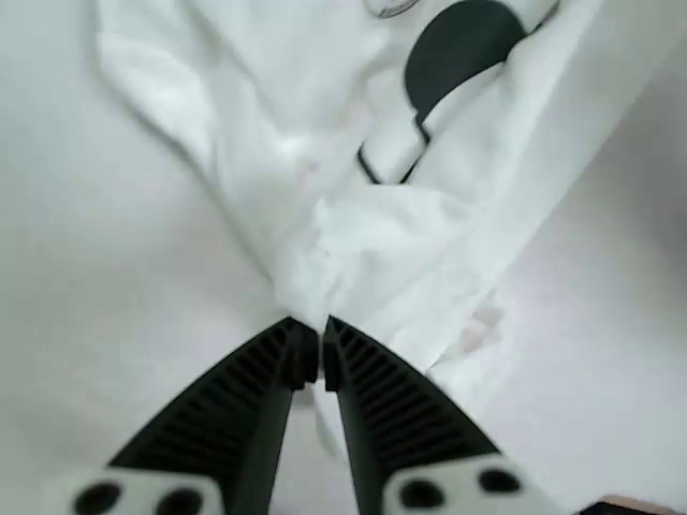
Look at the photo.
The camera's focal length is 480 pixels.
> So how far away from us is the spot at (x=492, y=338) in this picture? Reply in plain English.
The range from the camera to the spot at (x=492, y=338) is 8.4 inches.
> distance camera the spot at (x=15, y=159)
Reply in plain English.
The depth of the spot at (x=15, y=159) is 7.5 inches.
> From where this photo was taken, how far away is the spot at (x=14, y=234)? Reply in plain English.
The range from the camera to the spot at (x=14, y=234) is 8.0 inches.
